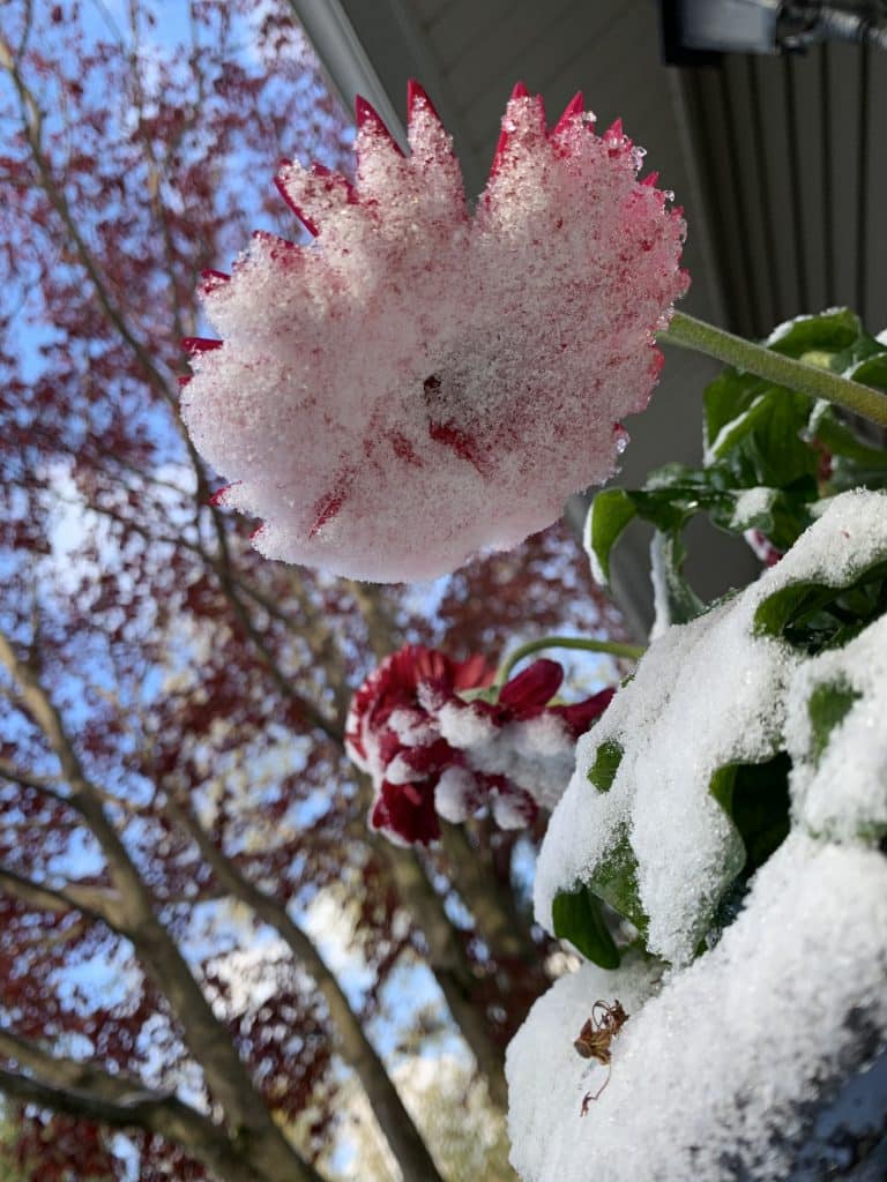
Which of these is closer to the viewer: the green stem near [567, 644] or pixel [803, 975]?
pixel [803, 975]
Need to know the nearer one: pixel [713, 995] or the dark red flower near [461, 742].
pixel [713, 995]
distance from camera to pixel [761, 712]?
0.226 meters
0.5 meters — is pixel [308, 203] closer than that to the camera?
yes
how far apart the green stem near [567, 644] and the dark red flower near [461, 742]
0.044 meters
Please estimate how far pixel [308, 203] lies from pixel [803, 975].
0.149 meters
